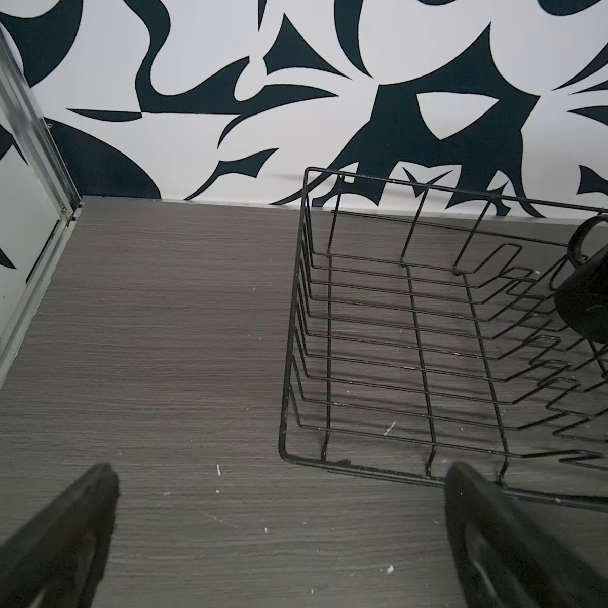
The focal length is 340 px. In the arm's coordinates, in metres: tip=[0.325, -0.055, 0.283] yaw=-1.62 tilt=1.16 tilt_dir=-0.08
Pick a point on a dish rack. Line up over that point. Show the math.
Dish rack: at (438, 368)
Where the gripper would land: (254, 554)
Error right in the image ≈ 0.218 m
Error up in the image ≈ 0.173 m
Image right, in the arm's axes = (cos(yaw), sin(yaw)) = (cos(-1.62), sin(-1.62)) = (-0.049, -0.999)
Image up, in the arm's axes = (-sin(yaw), cos(yaw)) = (0.999, -0.049)
Move = error right × image right + error up × image up = 0.218 × (-0.049, -0.999) + 0.173 × (0.999, -0.049) = (0.162, -0.226) m
Target = tip + move = (0.325, -0.055) + (0.162, -0.226) = (0.487, -0.281) m
Length of the move = √(0.162² + (-0.226)²) = 0.278 m
Already lined up (within 0.02 m)? 0.278 ≥ 0.02, so no
